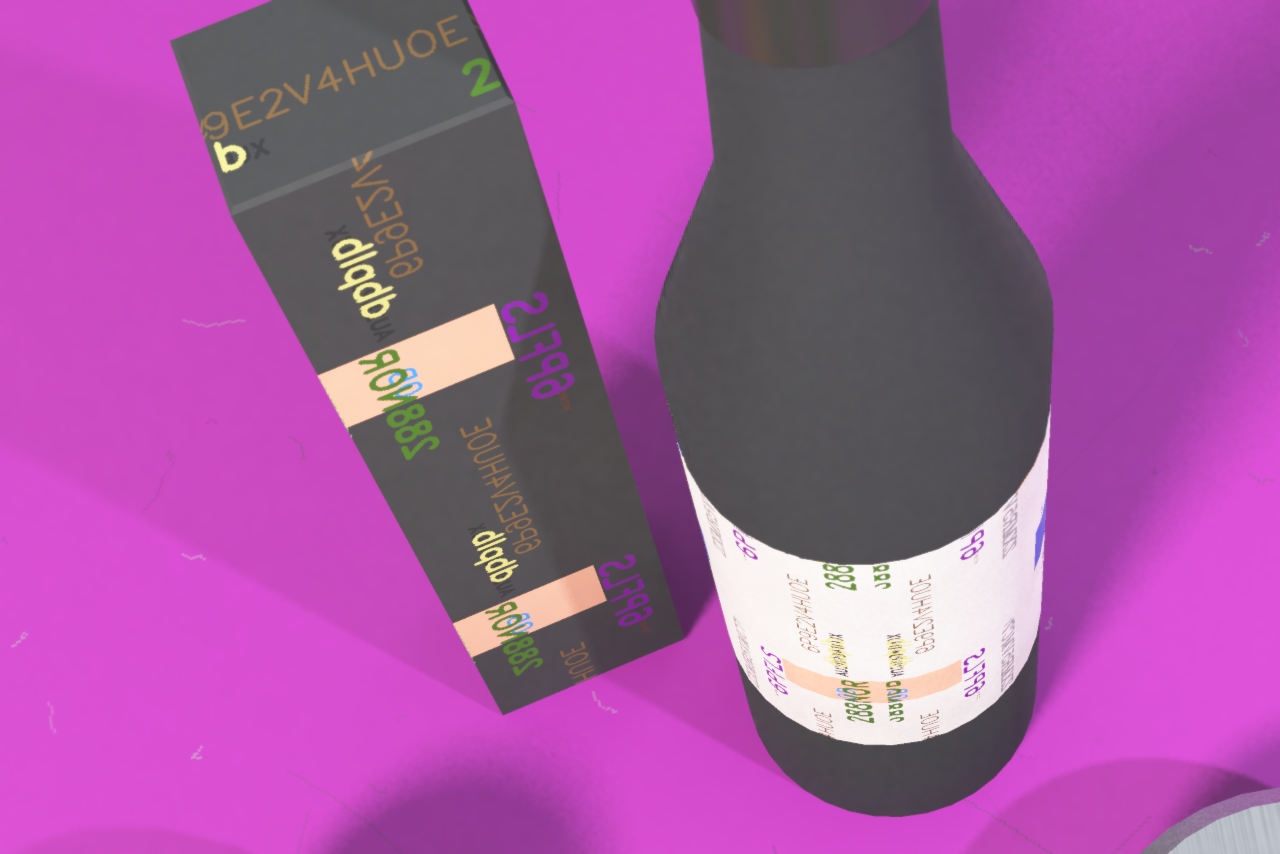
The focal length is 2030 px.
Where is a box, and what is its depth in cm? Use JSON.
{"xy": [438, 319], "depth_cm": 31.3}
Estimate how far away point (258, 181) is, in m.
0.278
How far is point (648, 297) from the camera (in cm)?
48.1
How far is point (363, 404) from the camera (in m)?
0.323
